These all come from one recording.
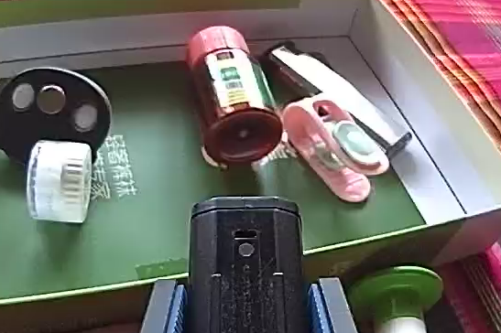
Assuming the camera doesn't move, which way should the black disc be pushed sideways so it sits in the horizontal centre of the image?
Right.
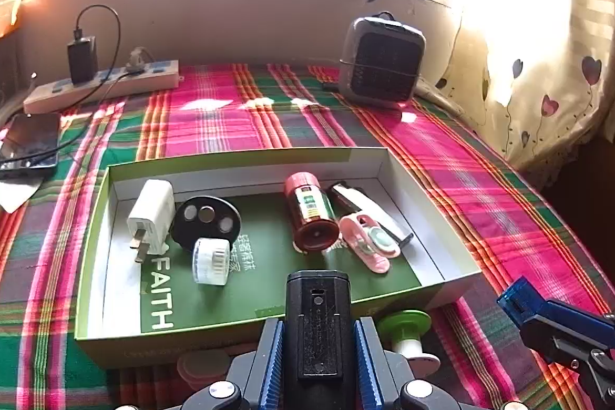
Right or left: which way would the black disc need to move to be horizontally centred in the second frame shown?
Right.
